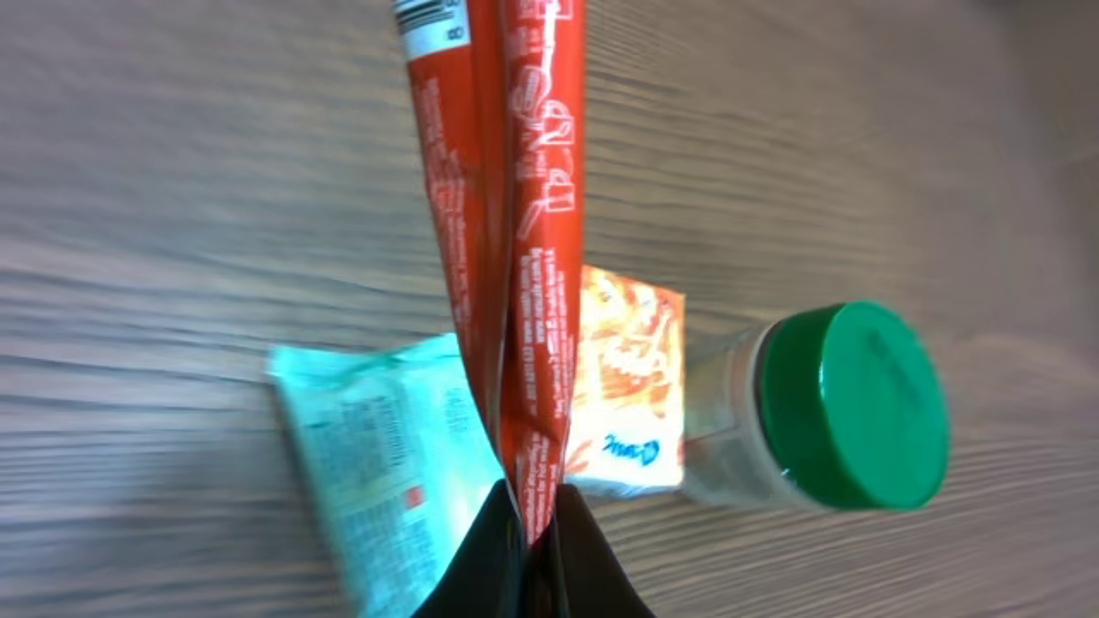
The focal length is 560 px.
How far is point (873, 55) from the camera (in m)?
0.423
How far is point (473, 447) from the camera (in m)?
0.168
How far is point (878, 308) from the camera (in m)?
0.186
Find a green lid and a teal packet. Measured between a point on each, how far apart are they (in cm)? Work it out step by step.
Green lid: at (852, 402), depth ≈ 17.0 cm
Teal packet: at (399, 460), depth ≈ 15.6 cm
Offset across the image ≈ 13.6 cm
Depth offset = 17.0 − 15.6 = 1.4 cm
Total distance = √(offset across the image² + depth offset²) = √(13.6² + 1.4²) = 13.7 cm
